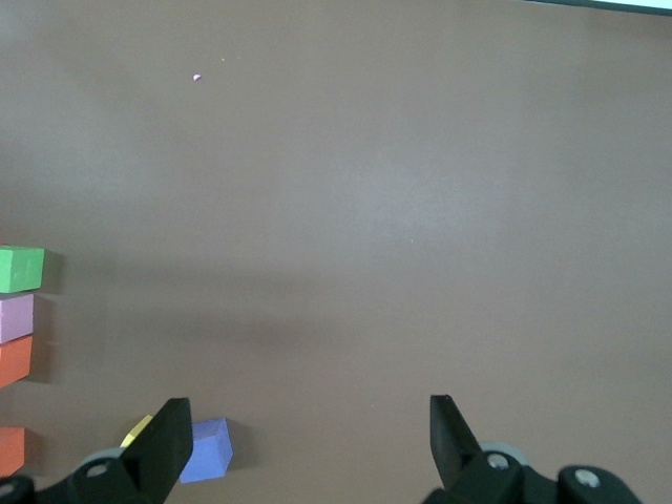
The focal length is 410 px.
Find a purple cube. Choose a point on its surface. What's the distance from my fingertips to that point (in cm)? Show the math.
Where the fingertips would meet: at (311, 401), depth: about 16.4 cm
Purple cube: at (16, 318), depth: about 57.5 cm
Ahead = object depth - fingertip depth = 57.5 - 16.4 = 41.1 cm
Right of the fingertips: about -44.9 cm
Down from the fingertips: about 3.3 cm
Total distance = sqrt(ahead^2 + right^2 + down^2) = sqrt(41.1^2 + (-44.9)^2 + 3.3^2) = 61.0 cm
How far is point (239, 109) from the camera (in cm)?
58.9
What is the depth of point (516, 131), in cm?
59.3
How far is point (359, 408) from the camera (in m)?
0.62
